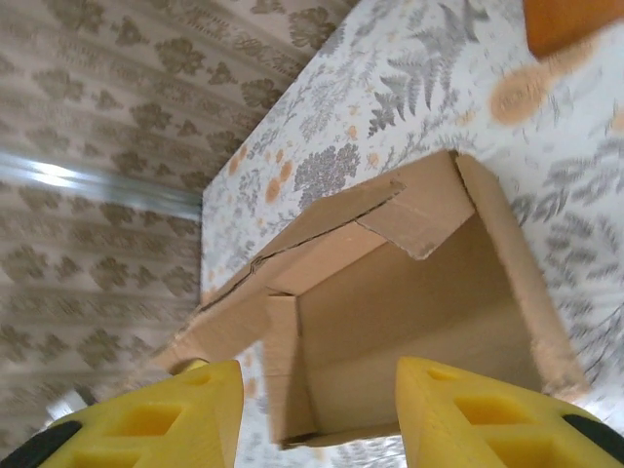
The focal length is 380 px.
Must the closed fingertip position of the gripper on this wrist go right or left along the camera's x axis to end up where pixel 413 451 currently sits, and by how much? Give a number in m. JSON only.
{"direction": "right", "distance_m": 0.020}

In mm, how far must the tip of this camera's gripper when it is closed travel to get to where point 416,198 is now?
129

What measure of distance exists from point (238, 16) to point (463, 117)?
35.1 centimetres

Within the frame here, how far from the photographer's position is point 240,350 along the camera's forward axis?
1.265 ft

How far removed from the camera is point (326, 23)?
0.532m

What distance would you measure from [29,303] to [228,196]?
37.8 centimetres

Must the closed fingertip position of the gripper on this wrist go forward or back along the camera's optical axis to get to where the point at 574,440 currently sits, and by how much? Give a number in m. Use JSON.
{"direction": "back", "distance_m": 0.036}

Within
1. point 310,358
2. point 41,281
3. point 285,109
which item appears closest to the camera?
point 310,358

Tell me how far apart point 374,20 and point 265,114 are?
0.910 feet

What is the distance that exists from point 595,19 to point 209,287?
2.135 feet

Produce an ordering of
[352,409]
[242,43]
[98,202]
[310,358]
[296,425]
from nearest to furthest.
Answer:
[352,409], [296,425], [310,358], [242,43], [98,202]

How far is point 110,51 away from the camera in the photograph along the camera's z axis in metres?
0.533

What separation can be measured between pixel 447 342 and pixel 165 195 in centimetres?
71.5

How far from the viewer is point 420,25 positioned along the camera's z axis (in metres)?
0.392

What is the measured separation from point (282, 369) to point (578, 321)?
0.276m

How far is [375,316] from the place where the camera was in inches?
14.21

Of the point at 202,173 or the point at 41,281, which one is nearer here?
the point at 41,281

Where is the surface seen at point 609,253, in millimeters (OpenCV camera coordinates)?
(178, 12, 227)

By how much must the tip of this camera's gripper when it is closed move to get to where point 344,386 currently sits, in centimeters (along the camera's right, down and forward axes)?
(2.8, 11.4, 27.9)

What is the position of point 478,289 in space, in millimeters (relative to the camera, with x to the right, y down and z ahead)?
(123, 42, 286)

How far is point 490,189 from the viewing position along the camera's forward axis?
0.858 feet

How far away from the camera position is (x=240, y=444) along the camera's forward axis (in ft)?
1.721

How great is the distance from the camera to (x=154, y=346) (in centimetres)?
72.3

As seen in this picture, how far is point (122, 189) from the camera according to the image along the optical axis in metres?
0.791

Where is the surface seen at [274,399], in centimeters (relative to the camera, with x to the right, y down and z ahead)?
(-4.1, 16.6, 38.1)

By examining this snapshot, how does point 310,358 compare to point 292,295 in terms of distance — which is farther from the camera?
point 292,295
